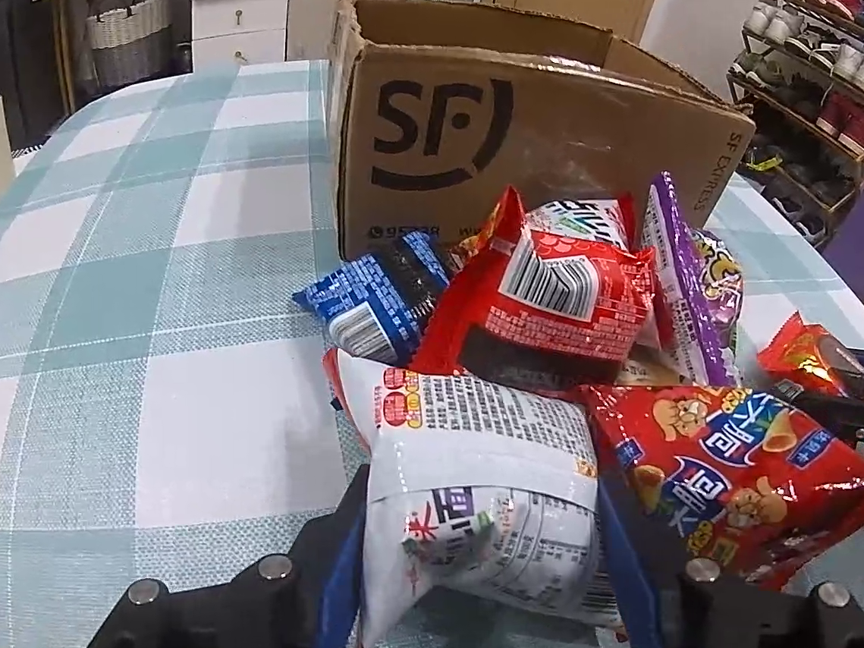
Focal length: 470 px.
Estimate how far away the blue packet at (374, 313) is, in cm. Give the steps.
Physical span ~ 5.7 cm
Edge pixels: (332, 339), (446, 271)
Span in the image = sqrt((446 - 332)**2 + (339 - 271)**2) = 133 px
Depth = focal length * physical span / span in the image = 470 * 5.7 / 133 = 20.1 cm
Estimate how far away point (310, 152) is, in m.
0.340
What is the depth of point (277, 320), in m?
0.226
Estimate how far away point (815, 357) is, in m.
0.197
